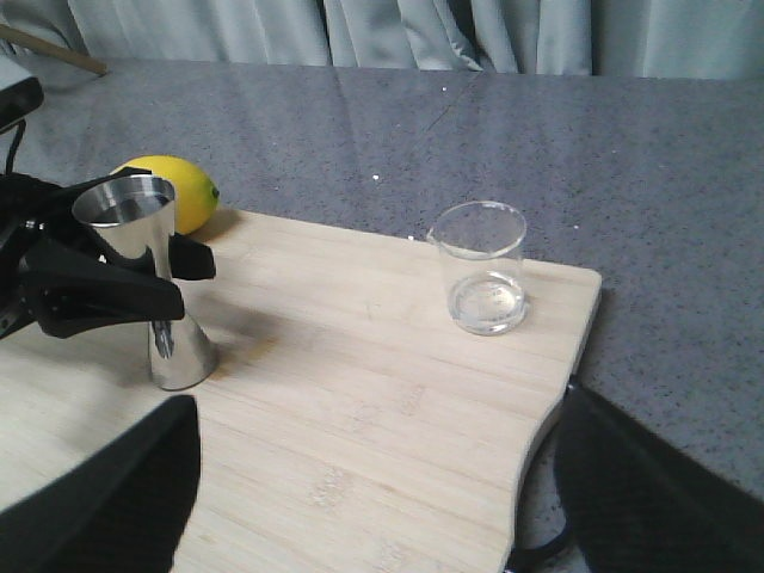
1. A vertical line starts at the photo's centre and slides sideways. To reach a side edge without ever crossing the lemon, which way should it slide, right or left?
Right.
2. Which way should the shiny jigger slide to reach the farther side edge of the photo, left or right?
Right.
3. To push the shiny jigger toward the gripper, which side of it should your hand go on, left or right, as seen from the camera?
Left.
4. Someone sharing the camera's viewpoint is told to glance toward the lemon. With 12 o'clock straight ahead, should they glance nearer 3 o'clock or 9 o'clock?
9 o'clock.
